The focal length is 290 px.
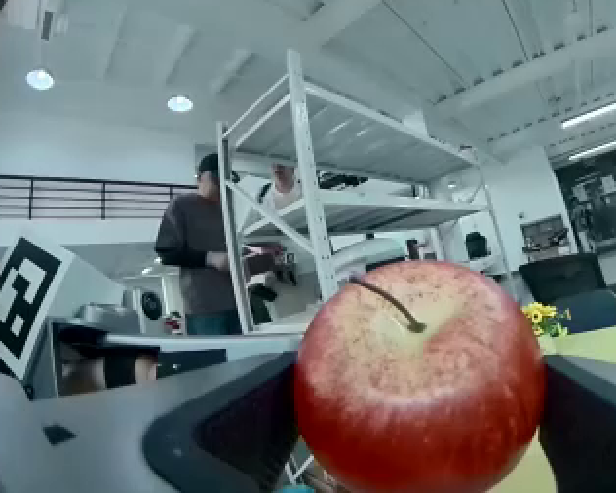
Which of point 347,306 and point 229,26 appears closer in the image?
point 347,306

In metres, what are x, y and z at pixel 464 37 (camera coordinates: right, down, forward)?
(1.255, -1.863, 1.950)

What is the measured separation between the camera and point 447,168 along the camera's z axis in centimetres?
227.1

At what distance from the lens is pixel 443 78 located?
2.59 m

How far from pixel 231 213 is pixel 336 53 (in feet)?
5.26

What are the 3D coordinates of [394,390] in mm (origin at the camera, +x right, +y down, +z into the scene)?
(18, 35, 65)

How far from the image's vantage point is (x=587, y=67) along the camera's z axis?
203.8 centimetres

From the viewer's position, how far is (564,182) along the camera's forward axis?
158.76 inches

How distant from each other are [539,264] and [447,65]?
7.269 ft

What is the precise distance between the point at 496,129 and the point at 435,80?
7.029 feet

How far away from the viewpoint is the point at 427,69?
243.2 centimetres

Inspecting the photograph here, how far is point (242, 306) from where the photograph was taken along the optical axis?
1.37 m

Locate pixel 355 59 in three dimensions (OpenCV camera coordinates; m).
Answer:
(0.318, -1.593, 2.227)

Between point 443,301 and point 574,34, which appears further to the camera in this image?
point 574,34

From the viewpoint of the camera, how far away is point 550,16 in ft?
4.91

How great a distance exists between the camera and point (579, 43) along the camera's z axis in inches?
65.17

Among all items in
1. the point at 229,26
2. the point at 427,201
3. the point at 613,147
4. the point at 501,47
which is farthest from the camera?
the point at 613,147

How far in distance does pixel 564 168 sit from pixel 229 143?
577.8cm

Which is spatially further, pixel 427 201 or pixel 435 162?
pixel 435 162

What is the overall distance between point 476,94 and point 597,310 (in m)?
2.84

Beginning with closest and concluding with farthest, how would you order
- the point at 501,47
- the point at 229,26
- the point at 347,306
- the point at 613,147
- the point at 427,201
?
1. the point at 347,306
2. the point at 427,201
3. the point at 229,26
4. the point at 501,47
5. the point at 613,147

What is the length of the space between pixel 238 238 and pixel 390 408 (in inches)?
55.22

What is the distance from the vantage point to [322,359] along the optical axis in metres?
0.08
